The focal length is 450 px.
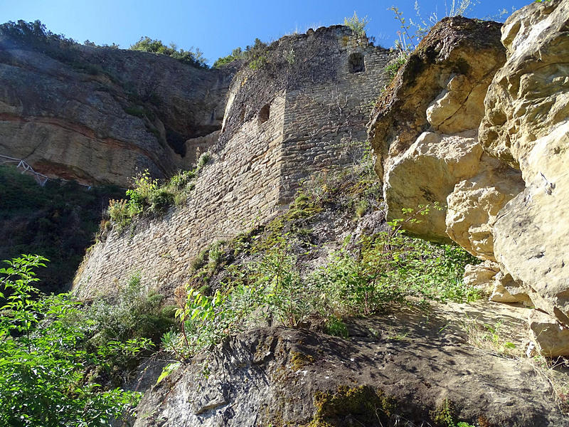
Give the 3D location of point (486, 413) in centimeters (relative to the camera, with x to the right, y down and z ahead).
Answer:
(96, 96, 216)

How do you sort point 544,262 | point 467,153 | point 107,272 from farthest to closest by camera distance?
point 107,272
point 467,153
point 544,262

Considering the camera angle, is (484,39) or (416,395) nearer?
(416,395)

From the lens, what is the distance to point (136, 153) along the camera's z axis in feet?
58.0

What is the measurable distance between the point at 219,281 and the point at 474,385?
4.80 meters

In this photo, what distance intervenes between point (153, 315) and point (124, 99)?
15.1 m

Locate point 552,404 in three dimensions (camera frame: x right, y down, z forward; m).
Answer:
(1.29, 0.92, 2.17)

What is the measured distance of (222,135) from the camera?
1063 cm

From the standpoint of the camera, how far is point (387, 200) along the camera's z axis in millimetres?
3781

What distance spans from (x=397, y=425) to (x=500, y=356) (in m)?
0.81

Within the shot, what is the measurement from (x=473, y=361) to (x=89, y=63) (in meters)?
21.1

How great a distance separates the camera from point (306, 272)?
5086mm

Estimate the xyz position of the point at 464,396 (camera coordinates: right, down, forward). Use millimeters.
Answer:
(909, 920, 2277)

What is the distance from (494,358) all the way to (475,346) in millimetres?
172

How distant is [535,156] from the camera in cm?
235

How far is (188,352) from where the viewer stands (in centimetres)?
343

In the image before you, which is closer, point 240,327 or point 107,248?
point 240,327

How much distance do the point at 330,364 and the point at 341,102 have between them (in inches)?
264

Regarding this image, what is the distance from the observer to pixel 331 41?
32.0 ft

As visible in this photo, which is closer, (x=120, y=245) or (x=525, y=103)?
(x=525, y=103)

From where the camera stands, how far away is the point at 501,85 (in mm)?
2709

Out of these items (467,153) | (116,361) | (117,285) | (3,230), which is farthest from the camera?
(3,230)

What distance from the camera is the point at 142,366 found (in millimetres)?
5309
